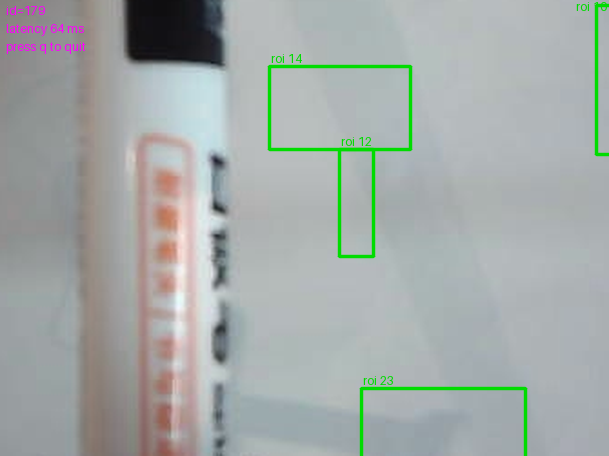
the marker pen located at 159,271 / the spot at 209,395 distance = 1.3 centimetres.
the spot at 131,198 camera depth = 7.8 centimetres.
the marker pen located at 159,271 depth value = 7.8 centimetres.
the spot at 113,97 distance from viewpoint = 7.8 centimetres.
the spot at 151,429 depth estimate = 7.9 centimetres.
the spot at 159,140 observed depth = 7.8 centimetres.
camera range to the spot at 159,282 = 7.8 centimetres.
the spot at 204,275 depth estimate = 8.1 centimetres.
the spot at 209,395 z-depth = 8.2 centimetres.
